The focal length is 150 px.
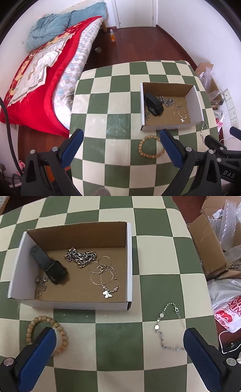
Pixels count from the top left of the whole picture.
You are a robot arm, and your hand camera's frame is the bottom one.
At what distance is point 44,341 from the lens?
0.288 feet

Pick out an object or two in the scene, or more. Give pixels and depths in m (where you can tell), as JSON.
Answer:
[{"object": "white plastic bag", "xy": [234, 307], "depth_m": 0.494}, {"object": "silver bracelet", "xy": [166, 330]}, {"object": "silver chain", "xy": [81, 258]}, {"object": "green-and-cream checked table", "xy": [118, 335], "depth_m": 0.238}, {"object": "butterfly charm", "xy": [107, 293], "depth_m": 0.252}, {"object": "cardboard box", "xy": [130, 255], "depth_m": 0.192}]

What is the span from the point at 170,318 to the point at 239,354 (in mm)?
695

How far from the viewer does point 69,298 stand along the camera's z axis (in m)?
0.251

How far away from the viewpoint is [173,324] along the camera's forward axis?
0.240 meters

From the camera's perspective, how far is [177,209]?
29.8 centimetres

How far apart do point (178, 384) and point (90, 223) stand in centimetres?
29.6

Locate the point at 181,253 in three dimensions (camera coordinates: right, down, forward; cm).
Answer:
(11.8, -7.7, 27.0)

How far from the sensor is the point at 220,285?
1.924ft

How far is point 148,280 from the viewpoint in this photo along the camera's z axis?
25.8cm

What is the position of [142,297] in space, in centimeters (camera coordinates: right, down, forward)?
(3.5, 0.6, 25.1)

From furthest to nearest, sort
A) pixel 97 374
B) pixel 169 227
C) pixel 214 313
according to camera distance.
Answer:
pixel 214 313 > pixel 169 227 > pixel 97 374

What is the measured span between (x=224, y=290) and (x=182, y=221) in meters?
0.445

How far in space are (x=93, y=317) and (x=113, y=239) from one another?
133 mm

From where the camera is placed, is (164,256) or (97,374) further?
(164,256)

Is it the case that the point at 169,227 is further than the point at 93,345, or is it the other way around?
the point at 169,227

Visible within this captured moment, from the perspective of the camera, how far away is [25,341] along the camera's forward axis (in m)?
0.234

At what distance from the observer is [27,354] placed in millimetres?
72
